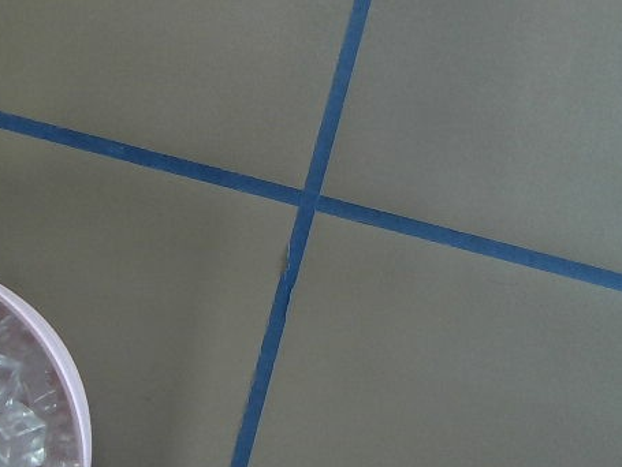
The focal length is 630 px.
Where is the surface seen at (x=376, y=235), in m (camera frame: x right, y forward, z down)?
(0.039, 0.385, 0.001)

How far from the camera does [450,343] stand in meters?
0.387

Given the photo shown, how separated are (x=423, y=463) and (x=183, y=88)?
26.7 centimetres

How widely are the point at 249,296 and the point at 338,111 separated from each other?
12.5cm

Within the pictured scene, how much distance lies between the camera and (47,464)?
1.030ft

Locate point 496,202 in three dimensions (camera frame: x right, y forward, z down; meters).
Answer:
(0.112, 0.390, -0.019)

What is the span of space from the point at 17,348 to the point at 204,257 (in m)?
0.115

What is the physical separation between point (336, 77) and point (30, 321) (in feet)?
0.732

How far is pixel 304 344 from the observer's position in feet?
1.252

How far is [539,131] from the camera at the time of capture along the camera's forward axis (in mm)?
393

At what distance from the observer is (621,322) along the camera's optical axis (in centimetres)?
39.5

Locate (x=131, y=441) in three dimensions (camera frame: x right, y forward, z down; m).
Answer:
(-0.107, 0.373, 0.124)

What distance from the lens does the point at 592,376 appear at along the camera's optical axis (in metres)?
0.393

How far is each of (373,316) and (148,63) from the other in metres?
0.206

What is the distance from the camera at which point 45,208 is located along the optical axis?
1.220ft

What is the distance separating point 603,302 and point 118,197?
299 millimetres

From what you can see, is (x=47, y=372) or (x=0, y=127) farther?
(x=0, y=127)

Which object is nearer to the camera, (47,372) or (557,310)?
(47,372)

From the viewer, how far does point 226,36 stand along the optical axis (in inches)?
15.00

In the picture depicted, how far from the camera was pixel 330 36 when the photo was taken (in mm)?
385

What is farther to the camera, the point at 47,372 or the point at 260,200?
the point at 260,200
